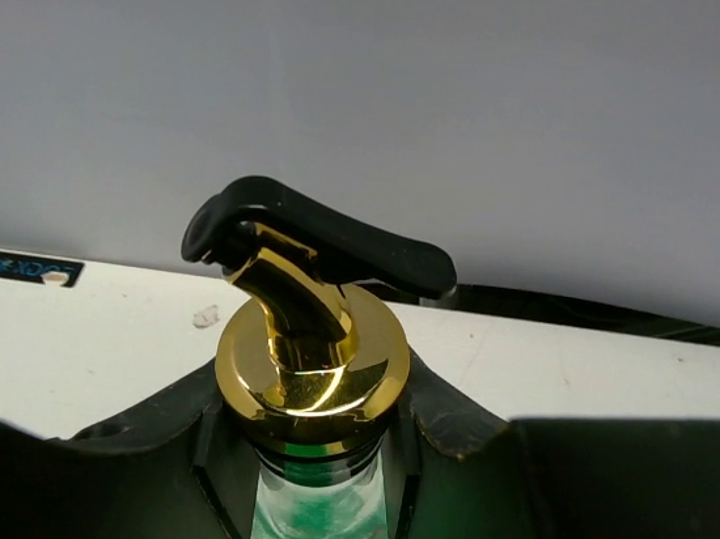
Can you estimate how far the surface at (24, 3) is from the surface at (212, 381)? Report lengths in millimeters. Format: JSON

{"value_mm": 387}

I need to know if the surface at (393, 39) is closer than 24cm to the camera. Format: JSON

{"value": false}

